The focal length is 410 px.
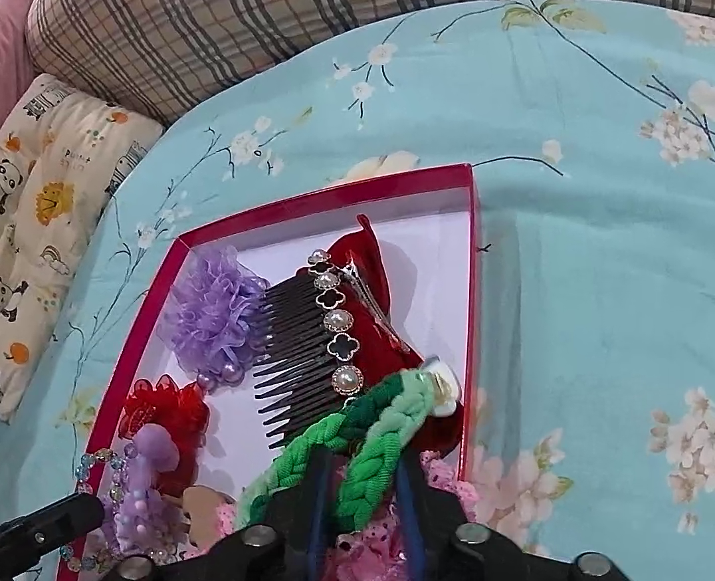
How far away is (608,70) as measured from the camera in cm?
20.3

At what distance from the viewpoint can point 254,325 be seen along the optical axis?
207 millimetres

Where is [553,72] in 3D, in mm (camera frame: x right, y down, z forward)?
(126, -149, 220)

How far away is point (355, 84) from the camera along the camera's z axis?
0.984ft

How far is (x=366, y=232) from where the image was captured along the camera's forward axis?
19.9cm

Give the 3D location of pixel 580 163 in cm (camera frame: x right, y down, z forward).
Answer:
(12.1, -7.4, 19.5)

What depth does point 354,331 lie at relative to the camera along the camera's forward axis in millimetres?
162

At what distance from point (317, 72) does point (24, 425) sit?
1.475ft

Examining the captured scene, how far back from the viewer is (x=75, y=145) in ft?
1.39

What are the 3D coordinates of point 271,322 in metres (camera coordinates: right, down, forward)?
(-0.042, 0.015, 0.195)

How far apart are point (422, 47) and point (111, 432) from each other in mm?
348

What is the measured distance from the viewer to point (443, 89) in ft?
0.84

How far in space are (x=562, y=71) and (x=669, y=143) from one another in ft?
0.28

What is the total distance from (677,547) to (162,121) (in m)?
0.66

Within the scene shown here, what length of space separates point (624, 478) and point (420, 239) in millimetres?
151

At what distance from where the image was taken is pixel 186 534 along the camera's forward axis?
6.17 inches

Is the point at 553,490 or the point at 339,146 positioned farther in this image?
the point at 339,146

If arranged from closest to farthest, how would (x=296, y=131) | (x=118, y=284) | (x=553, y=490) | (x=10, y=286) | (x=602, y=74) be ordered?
(x=553, y=490)
(x=602, y=74)
(x=296, y=131)
(x=118, y=284)
(x=10, y=286)

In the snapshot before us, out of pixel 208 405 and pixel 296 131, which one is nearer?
pixel 208 405

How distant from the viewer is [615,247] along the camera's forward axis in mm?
168

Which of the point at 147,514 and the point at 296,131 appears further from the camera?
the point at 296,131

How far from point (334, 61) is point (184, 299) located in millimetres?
246

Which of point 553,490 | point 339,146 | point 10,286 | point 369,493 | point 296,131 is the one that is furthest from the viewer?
point 10,286
